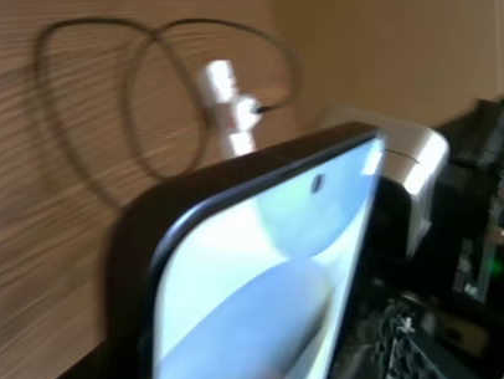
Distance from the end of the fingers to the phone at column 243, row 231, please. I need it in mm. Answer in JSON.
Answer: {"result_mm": 50}
